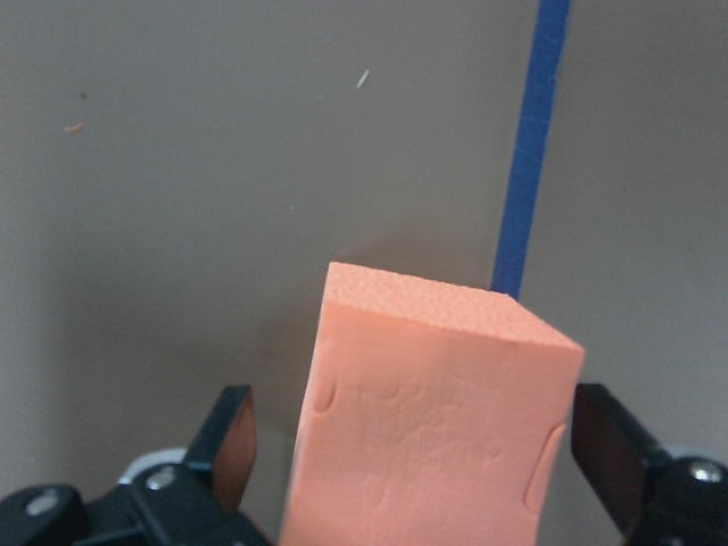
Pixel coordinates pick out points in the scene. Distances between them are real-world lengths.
- How far do you reckon the spot at [687, 237] is from the spot at [221, 522]? Tell me briefly.
- Just about 16.8 centimeters.
- So how far away from us is the spot at [221, 522] in this picture? Tell me briefly.
- Somewhere near 8.1 centimeters.
- How far back from the lens is the spot at [43, 139]? Tell me briefly.
- About 16.3 centimeters from the camera.
- Are the camera and the spot at [387, 120] more than 11 centimeters apart? (Y/N)
- Y
- please estimate depth for the spot at [687, 237]
Answer in a sentence.
- It's 17.8 centimeters away.
- Say the depth of the spot at [402, 254]. Tell me briefly.
- Looks like 17.4 centimeters.
- If you measured straight from the spot at [43, 139] to the spot at [402, 254] with a ruler, what would you get? Tell me briefly.
- About 11.7 centimeters, straight-line.
- The spot at [387, 120] and the spot at [488, 190]: distance? Tell me briefly.
- Best guess: 3.9 centimeters.
